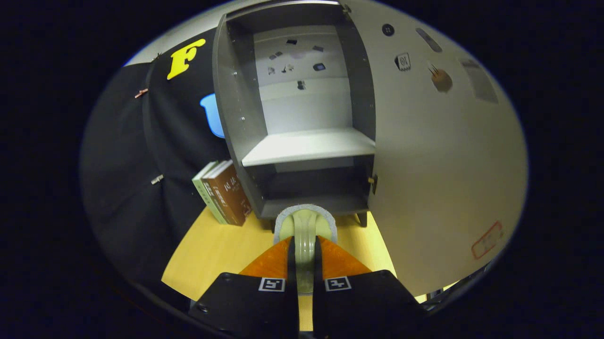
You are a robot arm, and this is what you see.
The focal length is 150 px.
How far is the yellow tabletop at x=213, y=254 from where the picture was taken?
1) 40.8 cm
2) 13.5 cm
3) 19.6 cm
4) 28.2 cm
1
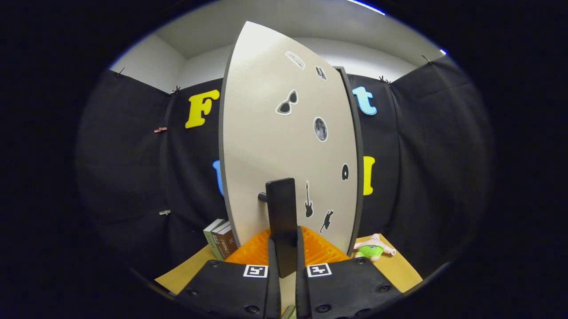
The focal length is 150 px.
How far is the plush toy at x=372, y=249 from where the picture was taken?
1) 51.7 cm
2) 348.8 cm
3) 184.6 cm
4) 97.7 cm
1
